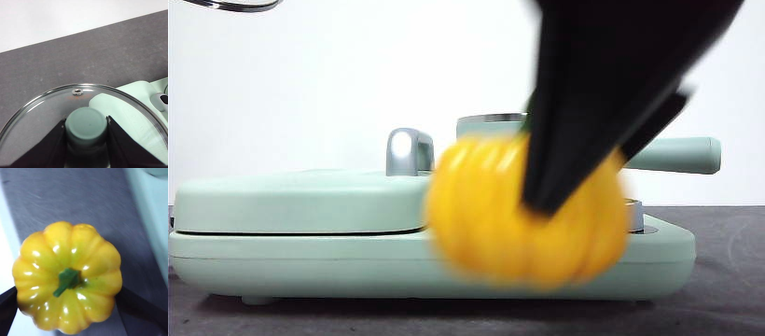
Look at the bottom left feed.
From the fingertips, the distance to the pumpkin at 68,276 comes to 3.3 centimetres.
